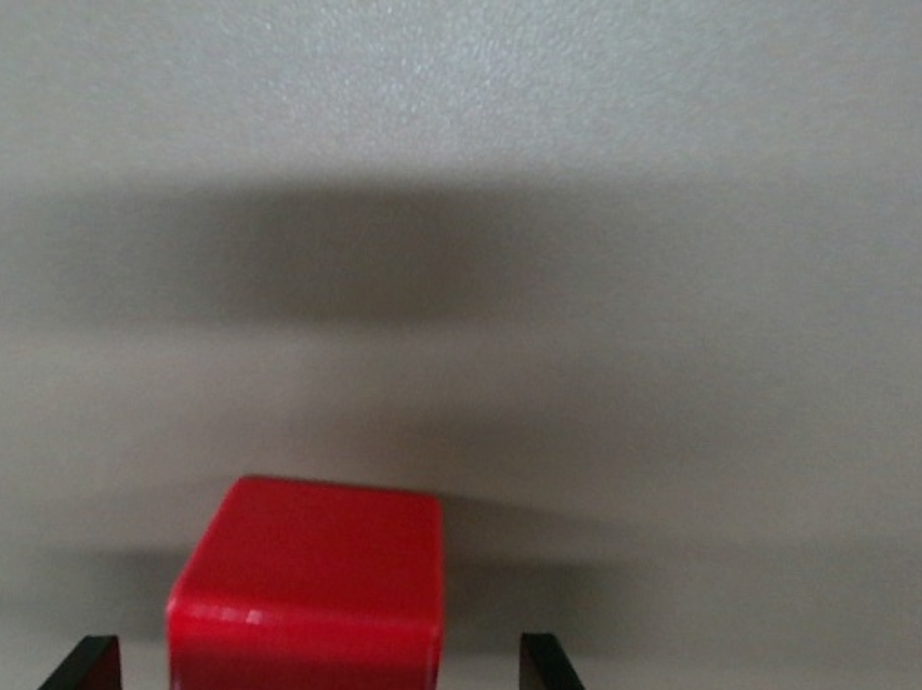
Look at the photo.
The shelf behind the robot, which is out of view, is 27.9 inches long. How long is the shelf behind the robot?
27.9 inches
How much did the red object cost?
I can't tell from the photo.
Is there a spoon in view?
No, there isn't.
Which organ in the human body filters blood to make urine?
The kidney
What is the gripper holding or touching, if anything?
The gripper doesn't appear to be holding anything; its fingers are open on either side of a red block.
